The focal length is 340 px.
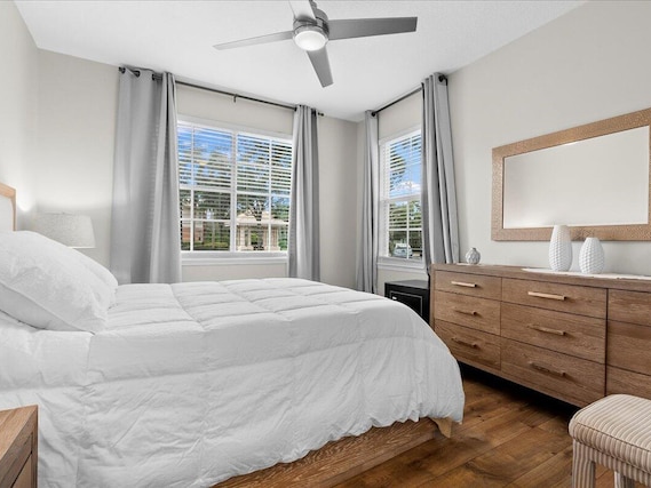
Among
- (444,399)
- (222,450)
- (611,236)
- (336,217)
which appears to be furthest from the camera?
(336,217)

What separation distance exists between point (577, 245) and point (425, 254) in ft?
4.29

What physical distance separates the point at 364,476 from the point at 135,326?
1.15m

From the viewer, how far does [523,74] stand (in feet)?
9.05

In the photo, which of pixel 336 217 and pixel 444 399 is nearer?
pixel 444 399

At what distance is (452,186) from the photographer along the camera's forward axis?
3.24 m

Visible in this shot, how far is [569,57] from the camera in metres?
2.47

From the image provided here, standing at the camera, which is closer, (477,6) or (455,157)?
(477,6)

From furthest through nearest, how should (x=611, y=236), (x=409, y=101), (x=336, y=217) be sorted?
(x=336, y=217) > (x=409, y=101) > (x=611, y=236)

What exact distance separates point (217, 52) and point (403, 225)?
8.51ft

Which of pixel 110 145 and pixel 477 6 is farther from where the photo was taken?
pixel 110 145

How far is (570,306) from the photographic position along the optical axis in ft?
6.34

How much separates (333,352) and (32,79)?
11.2 ft

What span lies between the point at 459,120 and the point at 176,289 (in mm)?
2864

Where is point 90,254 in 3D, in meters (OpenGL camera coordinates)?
(-2.24, -0.10, -3.24)

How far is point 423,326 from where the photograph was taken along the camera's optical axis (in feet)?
5.57

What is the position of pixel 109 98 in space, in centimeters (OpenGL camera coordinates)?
(-210, 141, -329)

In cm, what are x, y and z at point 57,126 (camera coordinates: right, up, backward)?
(-245, 108, -310)

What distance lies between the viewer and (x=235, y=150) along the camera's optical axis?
3981 millimetres

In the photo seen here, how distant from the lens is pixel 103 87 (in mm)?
3265

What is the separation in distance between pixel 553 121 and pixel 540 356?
5.54 feet

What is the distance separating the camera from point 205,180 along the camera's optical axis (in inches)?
151

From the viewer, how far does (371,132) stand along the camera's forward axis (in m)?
4.33
